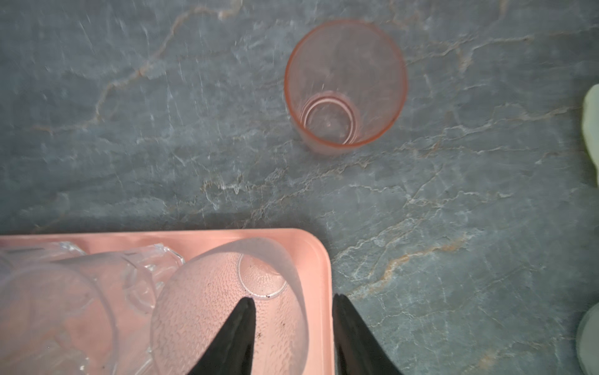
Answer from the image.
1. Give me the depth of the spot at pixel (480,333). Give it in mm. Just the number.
192
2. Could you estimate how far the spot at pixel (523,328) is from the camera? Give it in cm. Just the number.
19.1
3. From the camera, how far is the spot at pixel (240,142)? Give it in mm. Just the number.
208
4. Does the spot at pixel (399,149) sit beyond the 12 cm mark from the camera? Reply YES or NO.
YES.
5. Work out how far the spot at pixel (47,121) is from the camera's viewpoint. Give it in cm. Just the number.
21.6
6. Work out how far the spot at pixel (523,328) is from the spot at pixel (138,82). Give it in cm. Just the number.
43.0
